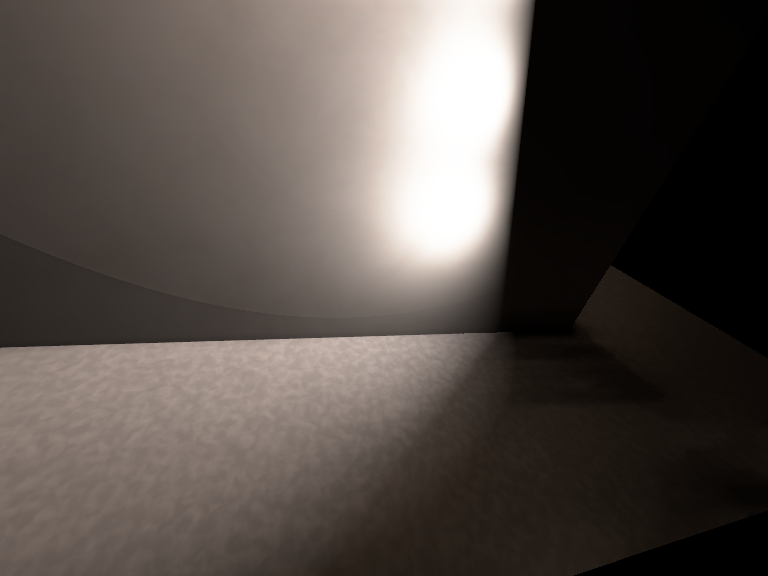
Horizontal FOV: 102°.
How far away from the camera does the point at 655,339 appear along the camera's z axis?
99.86 inches

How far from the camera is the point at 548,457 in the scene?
144.8cm

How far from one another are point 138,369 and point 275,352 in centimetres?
60.5

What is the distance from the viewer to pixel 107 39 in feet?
3.193

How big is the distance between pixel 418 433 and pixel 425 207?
42.34 inches

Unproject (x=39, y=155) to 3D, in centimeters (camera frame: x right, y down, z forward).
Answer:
(-119.8, -46.1, 108.6)

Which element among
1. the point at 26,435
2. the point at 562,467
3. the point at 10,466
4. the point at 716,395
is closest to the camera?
the point at 10,466

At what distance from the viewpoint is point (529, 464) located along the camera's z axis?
1401 millimetres

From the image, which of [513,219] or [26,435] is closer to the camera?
[26,435]

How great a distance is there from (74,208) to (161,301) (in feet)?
1.595

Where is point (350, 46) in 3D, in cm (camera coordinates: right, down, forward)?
(-12.1, -87.4, 112.9)

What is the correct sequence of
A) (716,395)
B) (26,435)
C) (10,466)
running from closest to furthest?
(10,466) → (26,435) → (716,395)

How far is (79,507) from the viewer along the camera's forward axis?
0.995m

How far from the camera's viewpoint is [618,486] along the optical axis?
1388 millimetres

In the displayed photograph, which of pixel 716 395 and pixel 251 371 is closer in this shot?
pixel 251 371

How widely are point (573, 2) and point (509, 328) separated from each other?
5.702 ft

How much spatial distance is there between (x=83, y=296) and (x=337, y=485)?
1373mm

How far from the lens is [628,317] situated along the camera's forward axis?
277.8 centimetres

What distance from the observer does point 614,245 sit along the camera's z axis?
2.026m

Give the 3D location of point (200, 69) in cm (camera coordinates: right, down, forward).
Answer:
(-62.6, -74.5, 106.5)

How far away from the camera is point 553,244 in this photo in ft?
6.209

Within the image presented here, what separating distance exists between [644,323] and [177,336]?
3534mm

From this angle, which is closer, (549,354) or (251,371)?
(251,371)
